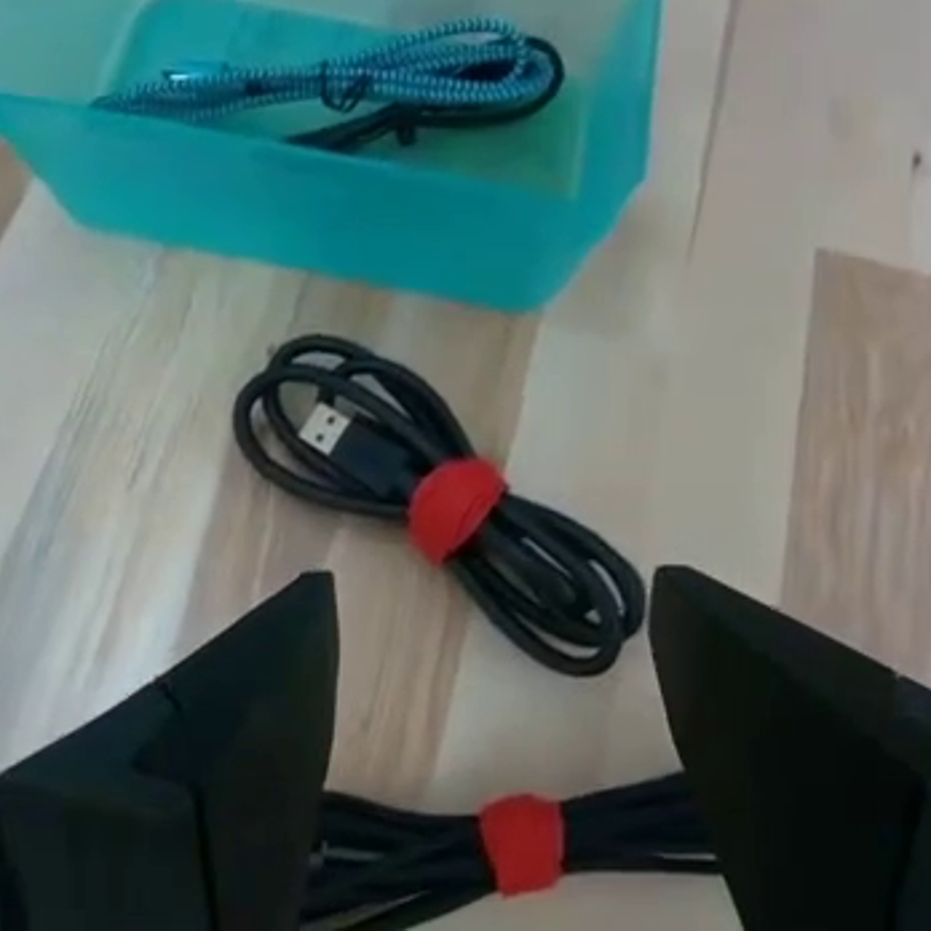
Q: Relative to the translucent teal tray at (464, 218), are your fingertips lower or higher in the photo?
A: Lower.
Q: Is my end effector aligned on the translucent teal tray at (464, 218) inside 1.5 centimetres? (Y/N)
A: N.
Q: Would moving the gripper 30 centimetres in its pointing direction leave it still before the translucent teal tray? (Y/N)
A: N.
